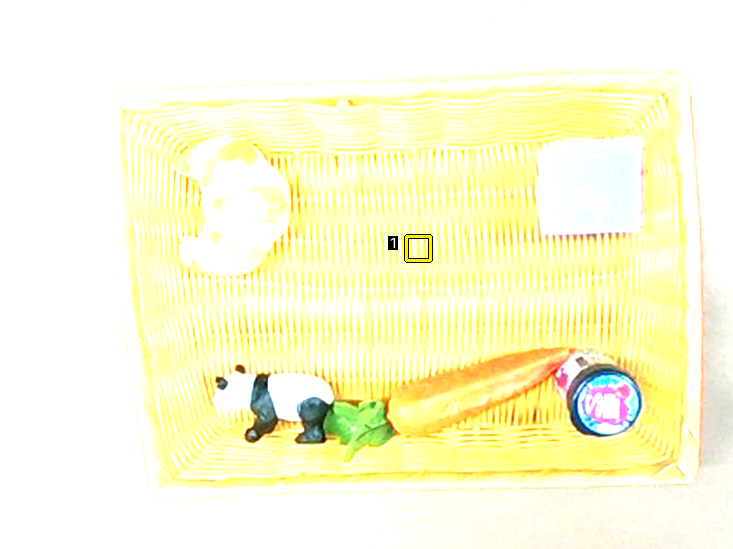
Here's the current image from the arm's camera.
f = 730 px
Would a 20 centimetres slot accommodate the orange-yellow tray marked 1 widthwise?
No.
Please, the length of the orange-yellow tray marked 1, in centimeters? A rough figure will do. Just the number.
40
